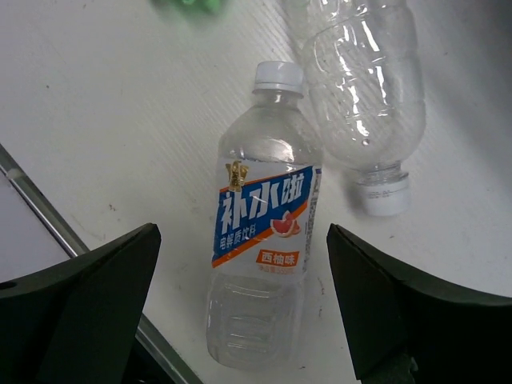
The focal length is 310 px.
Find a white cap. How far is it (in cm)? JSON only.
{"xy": [274, 75], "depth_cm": 18.3}
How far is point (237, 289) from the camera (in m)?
0.19
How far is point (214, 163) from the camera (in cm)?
24.3
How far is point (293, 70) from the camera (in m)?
0.18
